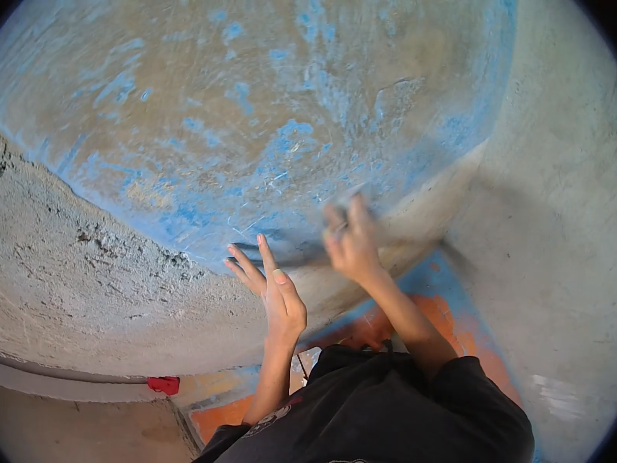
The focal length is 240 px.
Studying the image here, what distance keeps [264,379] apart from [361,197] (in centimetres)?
34.8

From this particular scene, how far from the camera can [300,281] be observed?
1.892 feet

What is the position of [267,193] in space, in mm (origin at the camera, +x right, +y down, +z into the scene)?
(-51, -48, 298)

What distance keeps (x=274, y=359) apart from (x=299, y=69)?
0.386m

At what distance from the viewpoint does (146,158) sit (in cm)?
17.4

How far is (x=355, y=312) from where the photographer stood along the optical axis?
4.193ft

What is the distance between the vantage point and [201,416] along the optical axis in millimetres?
1213

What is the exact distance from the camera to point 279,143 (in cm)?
24.8

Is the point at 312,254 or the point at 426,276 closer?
the point at 312,254

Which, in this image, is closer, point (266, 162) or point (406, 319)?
point (266, 162)

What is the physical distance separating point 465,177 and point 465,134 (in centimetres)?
26.8

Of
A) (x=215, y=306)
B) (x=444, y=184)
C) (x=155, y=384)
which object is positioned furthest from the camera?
(x=155, y=384)

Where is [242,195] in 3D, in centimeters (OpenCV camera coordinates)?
(-7.9, -4.4, 27.6)

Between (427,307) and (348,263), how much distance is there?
1066 mm

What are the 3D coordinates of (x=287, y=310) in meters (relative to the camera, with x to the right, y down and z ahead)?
(-0.030, 0.111, 0.321)

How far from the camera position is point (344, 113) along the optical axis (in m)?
0.257

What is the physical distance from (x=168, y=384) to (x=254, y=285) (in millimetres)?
1655

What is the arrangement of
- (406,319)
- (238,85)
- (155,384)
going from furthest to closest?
(155,384), (406,319), (238,85)

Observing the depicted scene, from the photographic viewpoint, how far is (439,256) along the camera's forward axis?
3.998 feet

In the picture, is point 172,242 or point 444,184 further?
point 444,184

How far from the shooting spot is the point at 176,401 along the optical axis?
1245mm

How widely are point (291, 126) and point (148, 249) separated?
0.230 metres

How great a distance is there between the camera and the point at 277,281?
0.319 metres
